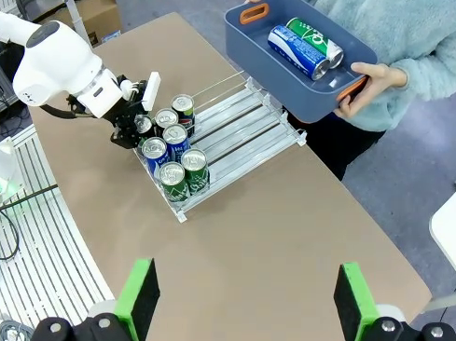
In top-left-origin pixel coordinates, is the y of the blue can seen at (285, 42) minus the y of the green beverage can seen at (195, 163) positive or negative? Negative.
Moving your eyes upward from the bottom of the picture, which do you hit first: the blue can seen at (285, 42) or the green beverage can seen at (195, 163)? The green beverage can.
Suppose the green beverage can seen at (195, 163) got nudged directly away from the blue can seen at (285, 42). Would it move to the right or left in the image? Left.
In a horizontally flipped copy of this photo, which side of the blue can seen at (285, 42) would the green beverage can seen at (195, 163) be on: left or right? Right.
